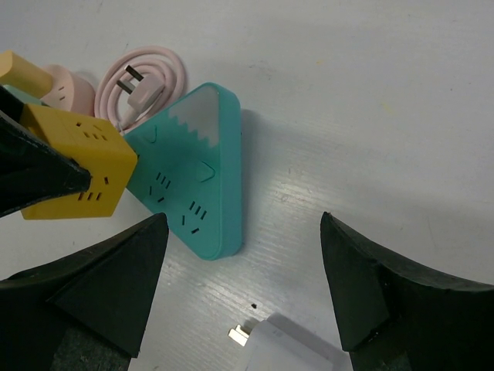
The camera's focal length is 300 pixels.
Would shoving the yellow cube socket at x=86, y=139 rightward bring it closer to the middle of the picture?
yes
Which way in the image should the yellow cube socket at x=86, y=139 be dragged so it ends up nearer the teal mountain-shaped power strip at x=186, y=178, right or left?
right
